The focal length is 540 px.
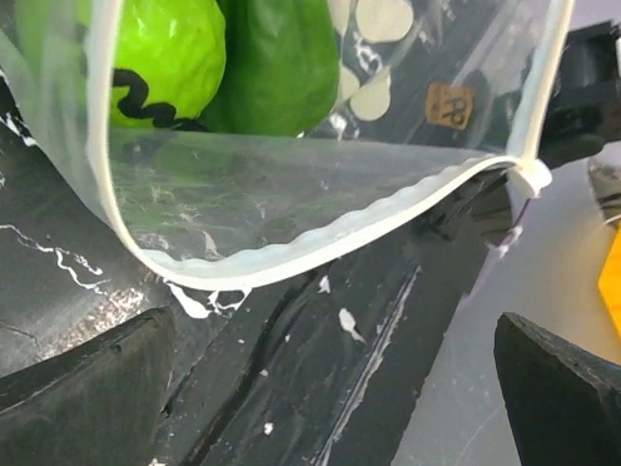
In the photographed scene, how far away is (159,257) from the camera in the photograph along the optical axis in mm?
125

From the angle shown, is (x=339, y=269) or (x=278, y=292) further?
(x=339, y=269)

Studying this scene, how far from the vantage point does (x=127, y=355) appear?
11.9cm

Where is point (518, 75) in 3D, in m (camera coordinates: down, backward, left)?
(-0.061, -0.209, -0.082)

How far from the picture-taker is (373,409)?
1.151 feet

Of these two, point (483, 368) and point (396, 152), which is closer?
point (396, 152)

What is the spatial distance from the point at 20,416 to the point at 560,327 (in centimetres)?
58.1

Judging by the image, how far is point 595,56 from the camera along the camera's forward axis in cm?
38.5

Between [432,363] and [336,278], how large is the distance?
0.11m

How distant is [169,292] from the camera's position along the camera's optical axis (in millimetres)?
275

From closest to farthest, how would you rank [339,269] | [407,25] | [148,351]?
[148,351], [407,25], [339,269]

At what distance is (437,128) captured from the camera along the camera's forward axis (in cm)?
25.9

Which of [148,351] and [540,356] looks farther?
[148,351]

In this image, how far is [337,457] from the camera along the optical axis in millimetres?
322

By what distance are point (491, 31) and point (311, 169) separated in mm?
95

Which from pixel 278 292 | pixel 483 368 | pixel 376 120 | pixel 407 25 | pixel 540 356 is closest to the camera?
pixel 540 356

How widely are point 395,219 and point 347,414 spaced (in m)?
0.21

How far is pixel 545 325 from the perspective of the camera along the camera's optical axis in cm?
54.2

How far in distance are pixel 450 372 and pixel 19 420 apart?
37.7cm

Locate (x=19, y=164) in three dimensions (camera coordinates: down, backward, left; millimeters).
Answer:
(-29, -242, 126)

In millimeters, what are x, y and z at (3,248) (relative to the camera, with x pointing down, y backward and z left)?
(7, -230, 127)

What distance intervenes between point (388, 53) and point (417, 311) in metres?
0.20

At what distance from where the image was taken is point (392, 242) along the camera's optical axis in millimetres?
407
